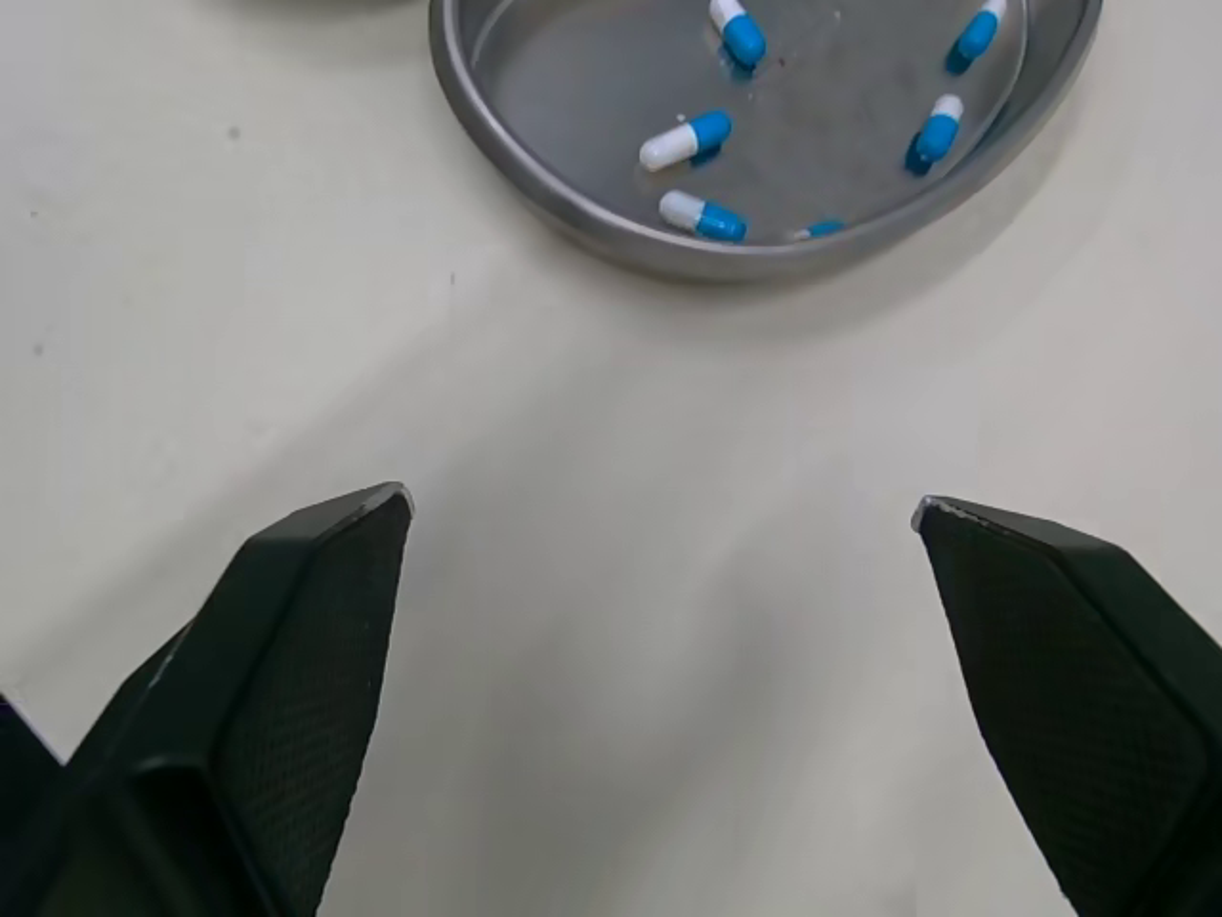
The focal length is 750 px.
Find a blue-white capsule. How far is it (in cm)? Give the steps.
Location: (684, 211)
Edges: (661, 203), (745, 234)
Size in pixels = √((745 - 661)² + (234 - 203)²) = 90 px
Actual size ≈ 2.0 cm
Depth = focal length × actual size / size in pixels = 750 × 2.0 / 90 = 16.7 cm
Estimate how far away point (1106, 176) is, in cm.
19.4
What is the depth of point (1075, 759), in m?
0.07
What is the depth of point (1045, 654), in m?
0.07
